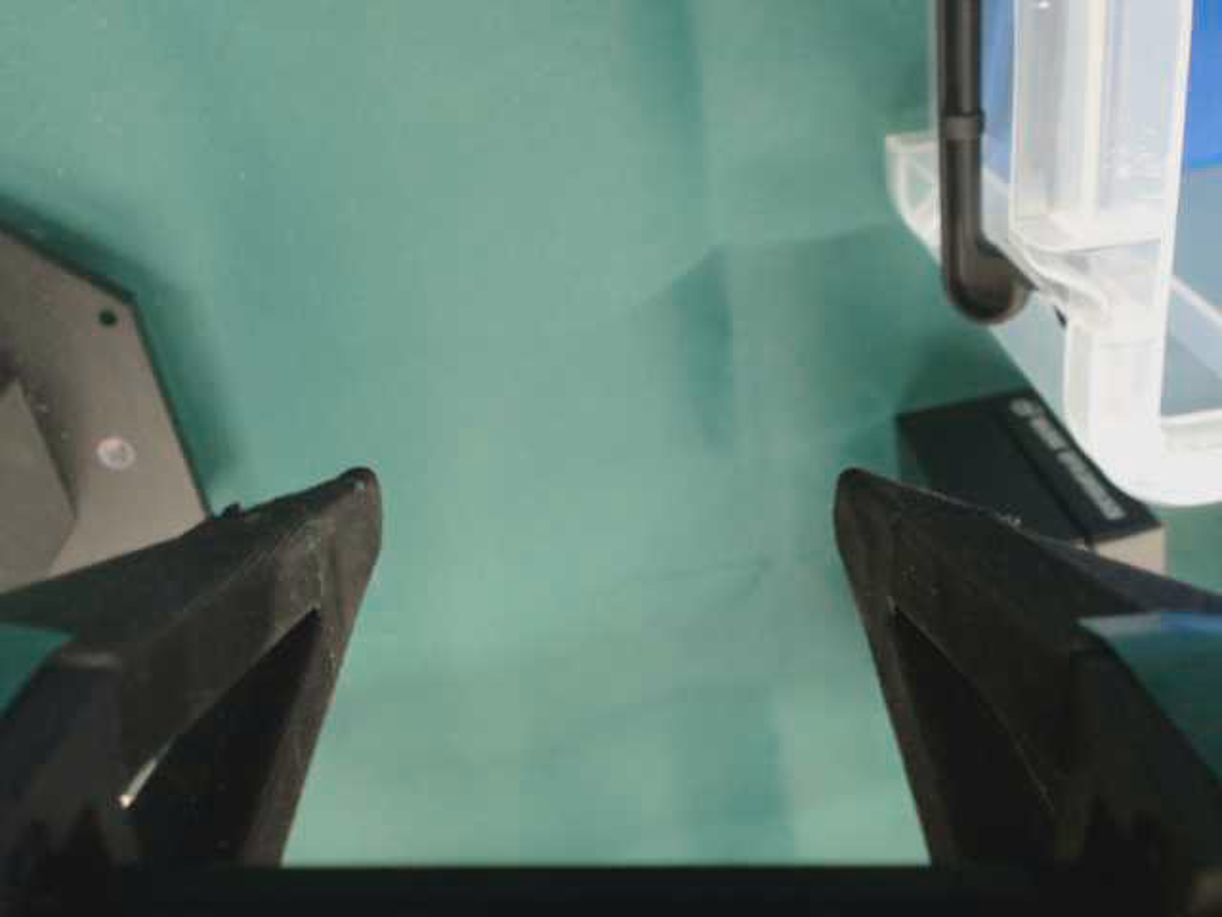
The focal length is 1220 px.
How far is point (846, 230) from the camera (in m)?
0.387
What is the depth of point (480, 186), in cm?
37.2
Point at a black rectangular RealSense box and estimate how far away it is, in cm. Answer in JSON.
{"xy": [999, 453], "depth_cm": 39.4}
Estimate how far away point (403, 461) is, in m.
0.416
